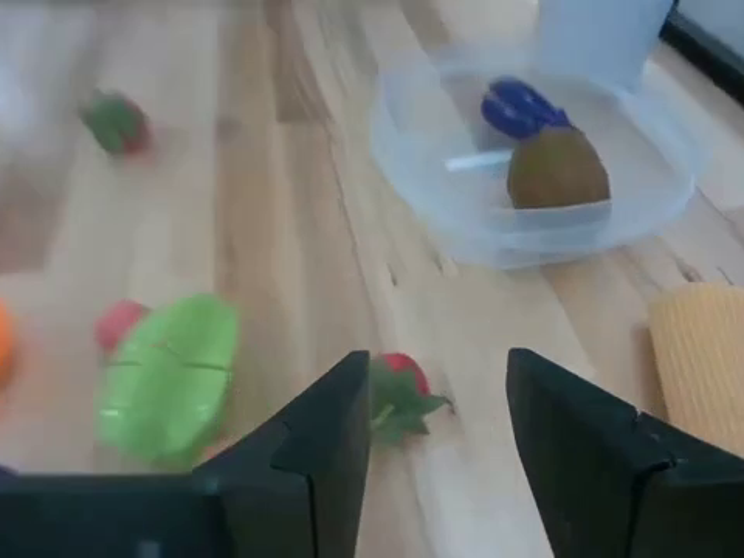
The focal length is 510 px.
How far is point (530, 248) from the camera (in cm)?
23.4
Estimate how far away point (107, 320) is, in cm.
22.1
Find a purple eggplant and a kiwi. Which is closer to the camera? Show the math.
Purple eggplant: at (520, 113), depth ≈ 32.0 cm
Kiwi: at (557, 175), depth ≈ 25.0 cm
Compare the depths: 25.0 < 32.0
Closer: kiwi
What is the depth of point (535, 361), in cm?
9.8
